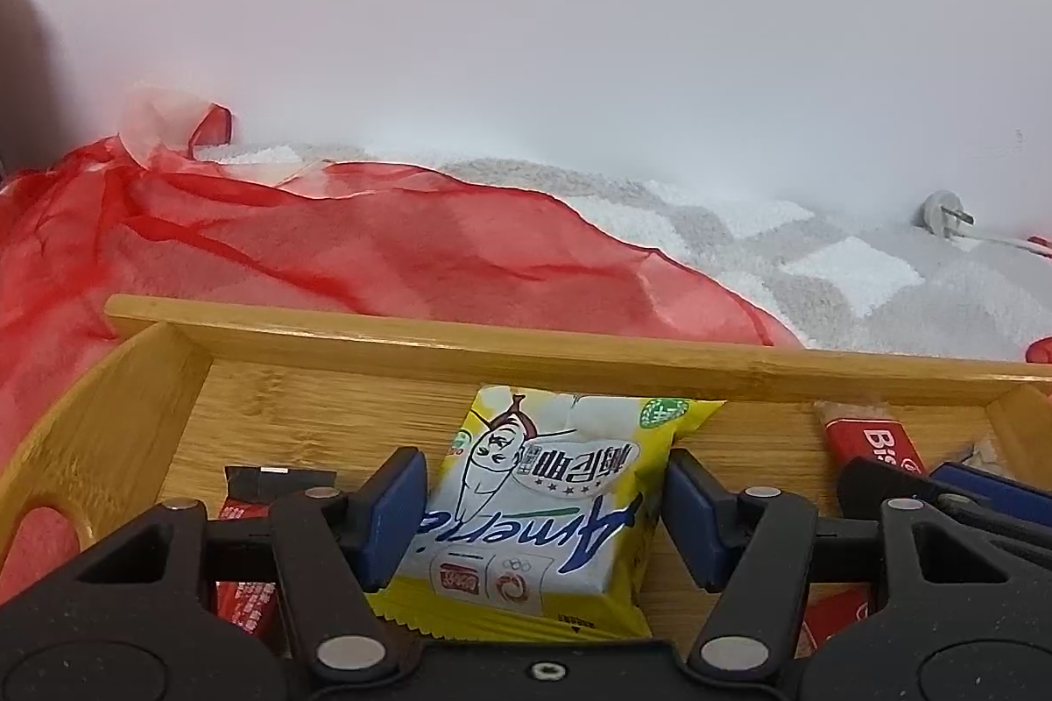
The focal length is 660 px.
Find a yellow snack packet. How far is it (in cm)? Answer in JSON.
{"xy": [551, 506], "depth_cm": 13.8}
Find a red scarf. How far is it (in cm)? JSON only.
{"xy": [342, 243], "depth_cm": 26.7}
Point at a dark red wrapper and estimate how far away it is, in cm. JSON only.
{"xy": [244, 603], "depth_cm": 12.3}
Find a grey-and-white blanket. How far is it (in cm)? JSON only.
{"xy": [814, 252], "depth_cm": 32.5}
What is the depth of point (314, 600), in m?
0.07
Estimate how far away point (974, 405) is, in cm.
21.9
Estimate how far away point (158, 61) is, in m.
0.33
